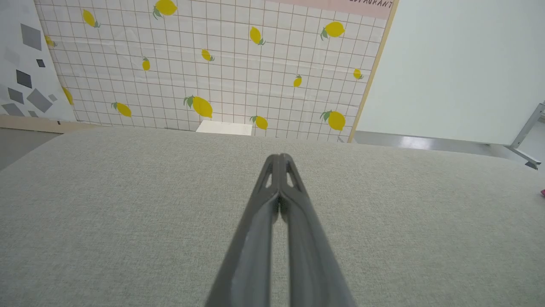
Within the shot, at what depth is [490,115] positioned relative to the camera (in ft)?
3.647

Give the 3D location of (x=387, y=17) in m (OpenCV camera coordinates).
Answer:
(0.420, -0.460, 0.730)

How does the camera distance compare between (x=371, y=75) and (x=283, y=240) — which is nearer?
(x=283, y=240)

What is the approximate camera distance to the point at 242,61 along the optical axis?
2.629 feet

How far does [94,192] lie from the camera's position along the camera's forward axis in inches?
9.96

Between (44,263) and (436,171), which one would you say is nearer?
(44,263)

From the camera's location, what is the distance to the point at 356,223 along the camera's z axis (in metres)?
0.250

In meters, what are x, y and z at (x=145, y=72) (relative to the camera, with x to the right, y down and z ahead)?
(-0.496, -0.290, 0.817)

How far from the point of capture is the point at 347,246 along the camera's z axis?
0.730ft

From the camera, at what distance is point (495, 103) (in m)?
1.074

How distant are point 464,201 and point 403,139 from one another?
40.13 inches

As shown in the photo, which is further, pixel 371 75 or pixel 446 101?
pixel 446 101

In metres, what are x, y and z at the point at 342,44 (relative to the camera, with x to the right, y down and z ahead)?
(0.269, -0.380, 0.774)

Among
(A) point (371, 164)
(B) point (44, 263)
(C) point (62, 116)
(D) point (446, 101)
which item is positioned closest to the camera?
(B) point (44, 263)

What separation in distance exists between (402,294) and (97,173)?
15.39 inches

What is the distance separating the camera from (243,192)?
27.5cm

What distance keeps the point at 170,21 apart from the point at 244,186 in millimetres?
733

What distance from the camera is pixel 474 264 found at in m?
0.217

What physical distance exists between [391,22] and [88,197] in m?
0.969

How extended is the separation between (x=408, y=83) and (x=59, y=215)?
1.283 meters

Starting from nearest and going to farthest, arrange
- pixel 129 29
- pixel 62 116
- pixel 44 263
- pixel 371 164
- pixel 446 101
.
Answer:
1. pixel 44 263
2. pixel 371 164
3. pixel 129 29
4. pixel 62 116
5. pixel 446 101

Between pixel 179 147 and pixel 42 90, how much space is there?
38.28 inches

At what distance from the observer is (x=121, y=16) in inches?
27.99
